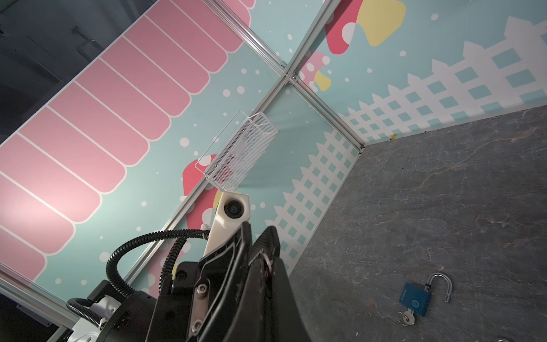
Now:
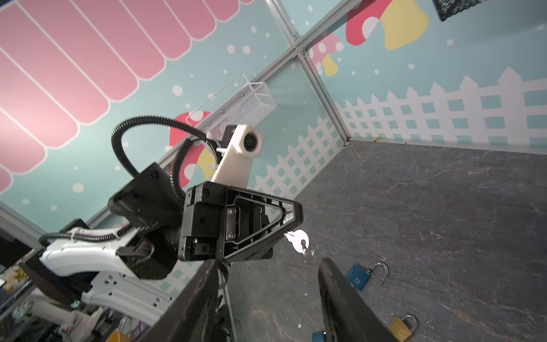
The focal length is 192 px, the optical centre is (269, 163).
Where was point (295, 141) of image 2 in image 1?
[306, 161]
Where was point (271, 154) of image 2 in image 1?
[285, 180]
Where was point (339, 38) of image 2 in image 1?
[323, 52]
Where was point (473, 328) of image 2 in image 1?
out of view
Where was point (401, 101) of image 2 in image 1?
[405, 90]
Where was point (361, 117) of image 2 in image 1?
[368, 120]
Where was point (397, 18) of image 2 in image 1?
[372, 15]
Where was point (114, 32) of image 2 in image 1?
[124, 107]
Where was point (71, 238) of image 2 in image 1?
moved
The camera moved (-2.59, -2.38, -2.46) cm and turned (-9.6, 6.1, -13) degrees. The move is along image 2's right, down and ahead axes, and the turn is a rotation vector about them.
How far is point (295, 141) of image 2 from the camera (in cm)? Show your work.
In image 1: (306, 161)
Lens distortion: small
With the camera's turn undone = (306, 161) rotated by (9.6, -6.1, 13) degrees = (289, 135)
Disparity in x = 289 − 295 = -6 px, too small to triangulate
Estimated depth ≈ 81.8 cm
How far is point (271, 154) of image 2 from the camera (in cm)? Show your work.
In image 1: (285, 180)
Lens distortion: small
With the camera's turn undone = (285, 180) rotated by (9.6, -6.1, 13) degrees = (264, 149)
Disparity in x = 264 − 271 = -7 px, too small to triangulate
Estimated depth ≈ 78.9 cm
